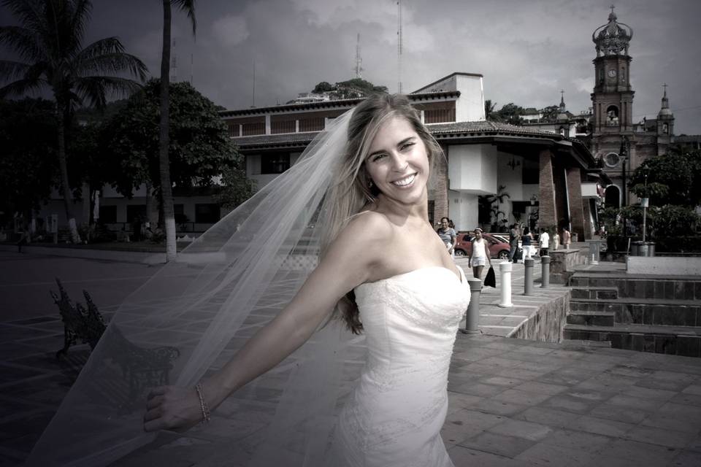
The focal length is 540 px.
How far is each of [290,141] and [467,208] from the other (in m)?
11.3

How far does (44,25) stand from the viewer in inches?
832

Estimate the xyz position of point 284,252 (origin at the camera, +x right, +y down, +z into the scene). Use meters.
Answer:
(-0.24, 0.07, 1.99)

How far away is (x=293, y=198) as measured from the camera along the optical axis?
203 centimetres

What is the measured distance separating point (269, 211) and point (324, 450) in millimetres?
862

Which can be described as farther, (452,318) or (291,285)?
(291,285)

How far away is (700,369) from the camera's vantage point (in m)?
6.05

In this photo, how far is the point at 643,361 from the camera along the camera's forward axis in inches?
251

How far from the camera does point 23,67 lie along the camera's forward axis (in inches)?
840

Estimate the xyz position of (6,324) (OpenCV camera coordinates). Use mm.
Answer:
(-5079, 1341, 7957)

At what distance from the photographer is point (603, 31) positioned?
7281 cm

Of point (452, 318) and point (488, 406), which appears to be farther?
point (488, 406)

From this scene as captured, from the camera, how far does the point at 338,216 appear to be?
5.76 ft

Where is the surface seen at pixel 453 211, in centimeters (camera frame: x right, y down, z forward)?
(586, -127, 3080)

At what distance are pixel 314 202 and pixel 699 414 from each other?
14.1ft

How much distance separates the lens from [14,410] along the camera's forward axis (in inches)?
170

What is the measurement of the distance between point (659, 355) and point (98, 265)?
56.2 ft

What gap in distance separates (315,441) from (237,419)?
0.73m

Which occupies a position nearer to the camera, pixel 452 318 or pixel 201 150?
pixel 452 318

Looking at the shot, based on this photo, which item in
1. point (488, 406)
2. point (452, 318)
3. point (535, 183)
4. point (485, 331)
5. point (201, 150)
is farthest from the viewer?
point (535, 183)

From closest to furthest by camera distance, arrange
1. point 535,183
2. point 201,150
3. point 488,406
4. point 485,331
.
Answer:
1. point 488,406
2. point 485,331
3. point 201,150
4. point 535,183

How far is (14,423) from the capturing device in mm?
4039

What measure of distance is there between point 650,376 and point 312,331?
18.3 ft
